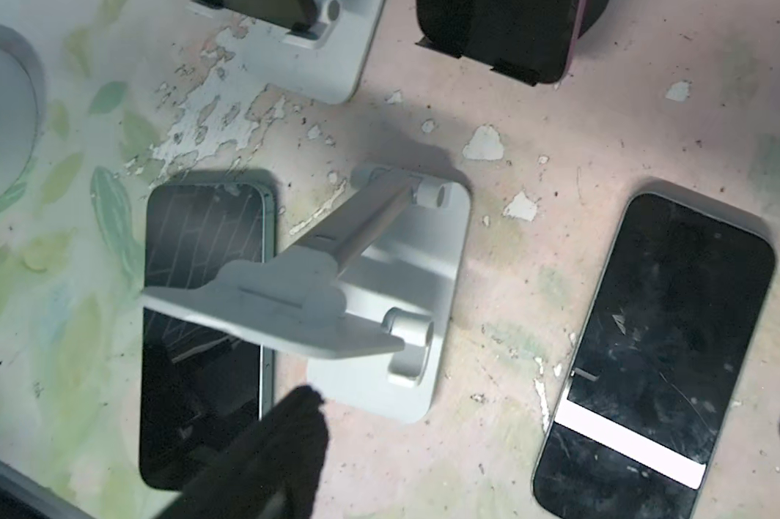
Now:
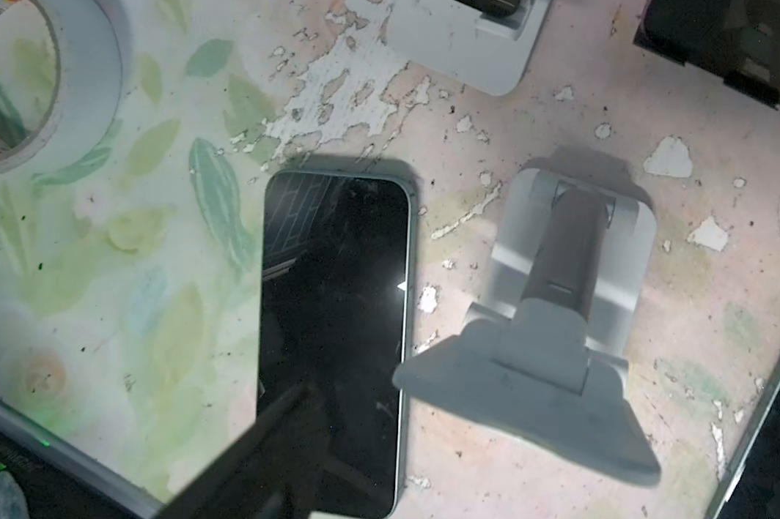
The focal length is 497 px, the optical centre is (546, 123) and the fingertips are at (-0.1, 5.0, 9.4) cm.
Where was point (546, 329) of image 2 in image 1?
[293, 266]
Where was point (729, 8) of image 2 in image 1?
[476, 4]
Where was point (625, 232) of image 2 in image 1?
[435, 207]
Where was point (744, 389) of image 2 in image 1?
[560, 345]
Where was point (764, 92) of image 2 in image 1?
[528, 74]
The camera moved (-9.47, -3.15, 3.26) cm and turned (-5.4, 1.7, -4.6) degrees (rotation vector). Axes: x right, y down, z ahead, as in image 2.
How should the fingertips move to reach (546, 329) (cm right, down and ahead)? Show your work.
In image 1: (293, 266)
Lens distortion: small
Without the rotation = (293, 266) rotated by (5.4, -1.7, 4.6) degrees = (271, 197)
Parallax in x = 271 − 546 = -275 px
Pixels from centre = 271 − 546 = -275 px
Depth = (focal length × move right − pixels from centre × move ahead) ÷ parallax = (497 × (-9.47) − (-275) × 3.26) ÷ (-275) = (-4706.59 − (-896.5)) ÷ (-275) = -3810.09 ÷ (-275) = 13.9 cm
Right of the camera ≈ 0.0 cm
Down from the camera ≈ 5.4 cm
From the fingertips = (right, down, depth) − fingertips = (0.0, 5.4, 13.9) − (-0.1, 5.0, 9.4) = (0.1, 0.4, 4.5) cm
Is that point where the fingertips would close? no
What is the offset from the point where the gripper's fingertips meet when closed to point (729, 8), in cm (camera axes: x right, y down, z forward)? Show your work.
In image 1: (476, 4)
Lens distortion: small
Without the rotation = (476, 4) rotated by (5.4, -1.7, 4.6) degrees = (471, -54)
Parallax in x = 471 − 729 = -258 px
Pixels from centre = 471 − 546 = -75 px
Depth = (focal length × move right − pixels from centre × move ahead) ÷ parallax = (497 × (-9.47) − (-75) × 3.26) ÷ (-258) = (-4706.59 − (-244.5)) ÷ (-258) = -4462.09 ÷ (-258) = 17.3 cm
Right of the camera ≈ 6.4 cm
Down from the camera ≈ -3.8 cm
From the fingertips = (right, down, depth) − fingertips = (6.4, -3.8, 17.3) − (-0.1, 5.0, 9.4) = (6.5, -8.8, 7.9) cm
Is that point where the fingertips would close? no
